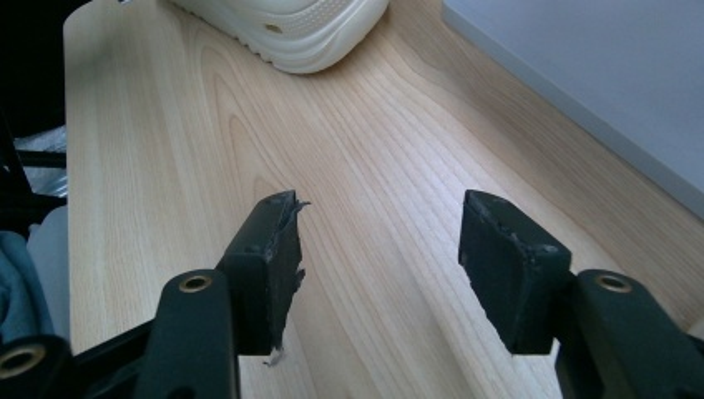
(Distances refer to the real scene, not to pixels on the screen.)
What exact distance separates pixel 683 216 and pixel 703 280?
27 mm

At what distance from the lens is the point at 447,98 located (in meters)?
0.212

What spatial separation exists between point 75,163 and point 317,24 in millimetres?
203

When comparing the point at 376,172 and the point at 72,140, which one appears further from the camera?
the point at 72,140

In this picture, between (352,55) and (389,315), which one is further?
(352,55)

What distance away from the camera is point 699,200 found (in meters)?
0.150

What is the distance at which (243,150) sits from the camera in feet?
0.751

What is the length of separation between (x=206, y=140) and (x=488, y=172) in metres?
0.178

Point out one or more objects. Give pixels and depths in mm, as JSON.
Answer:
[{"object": "white two-level stand", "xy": [580, 82], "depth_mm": 187}]

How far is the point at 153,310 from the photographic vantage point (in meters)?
0.190

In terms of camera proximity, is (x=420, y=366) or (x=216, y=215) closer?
(x=420, y=366)

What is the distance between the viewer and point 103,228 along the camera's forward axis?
22.5 centimetres

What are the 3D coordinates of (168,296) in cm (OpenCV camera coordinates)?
(-3.2, 1.7, 6.3)

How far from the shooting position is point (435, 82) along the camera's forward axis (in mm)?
220

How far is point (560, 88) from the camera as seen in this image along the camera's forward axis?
0.188 metres

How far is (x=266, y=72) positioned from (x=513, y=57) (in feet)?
0.537

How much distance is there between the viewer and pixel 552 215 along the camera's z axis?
167 millimetres

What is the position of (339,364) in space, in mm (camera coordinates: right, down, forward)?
(-5, 72, 157)
